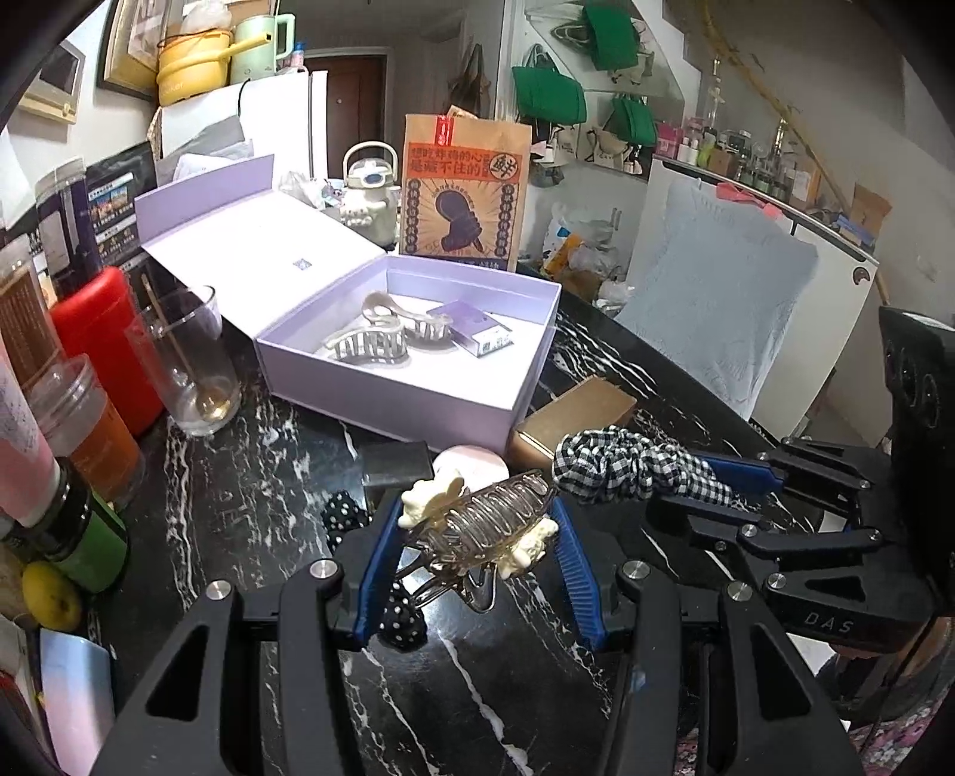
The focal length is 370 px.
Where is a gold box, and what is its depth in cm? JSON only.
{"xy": [576, 415], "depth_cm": 25.2}
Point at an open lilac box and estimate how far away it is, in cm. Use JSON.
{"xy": [412, 394], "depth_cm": 24.1}
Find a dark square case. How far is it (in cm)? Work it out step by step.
Position in the image: (397, 463)
Opposite edges: (362, 480), (432, 467)
Apparent size = sqrt((432 - 362)**2 + (480 - 467)**2) = 71 px
Real size ~ 4.2 cm
Depth = focal length * real size / apparent size = 370 * 4.2 / 71 = 21.9 cm
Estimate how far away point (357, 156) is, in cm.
302.4
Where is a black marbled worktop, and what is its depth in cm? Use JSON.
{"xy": [239, 508], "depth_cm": 21.4}
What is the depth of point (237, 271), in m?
0.293
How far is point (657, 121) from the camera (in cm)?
176.3
